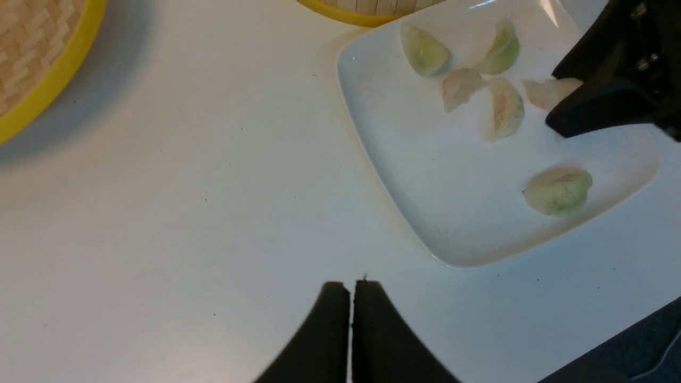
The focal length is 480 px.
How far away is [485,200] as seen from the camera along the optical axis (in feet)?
1.37

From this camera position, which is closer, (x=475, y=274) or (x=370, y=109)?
(x=475, y=274)

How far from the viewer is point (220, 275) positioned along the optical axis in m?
0.39

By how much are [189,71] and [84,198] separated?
5.62 inches

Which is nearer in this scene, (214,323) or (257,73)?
(214,323)

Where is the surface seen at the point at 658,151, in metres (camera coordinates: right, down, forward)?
(0.284, -0.042, 0.434)

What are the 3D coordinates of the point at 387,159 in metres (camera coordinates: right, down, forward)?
(0.039, -0.033, 0.421)

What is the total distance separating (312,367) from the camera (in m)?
0.08

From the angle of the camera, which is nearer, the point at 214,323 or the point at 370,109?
the point at 214,323

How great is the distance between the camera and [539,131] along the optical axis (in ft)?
1.44

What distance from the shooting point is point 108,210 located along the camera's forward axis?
0.40 m

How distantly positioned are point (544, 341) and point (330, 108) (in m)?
0.27

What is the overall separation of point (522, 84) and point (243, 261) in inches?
11.82

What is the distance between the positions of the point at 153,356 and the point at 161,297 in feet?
0.14

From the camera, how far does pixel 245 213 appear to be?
40.3cm

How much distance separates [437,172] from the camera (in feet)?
1.38

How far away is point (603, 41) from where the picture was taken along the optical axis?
307 mm

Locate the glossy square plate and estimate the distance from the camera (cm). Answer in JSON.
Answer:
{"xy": [426, 159], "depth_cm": 42.4}
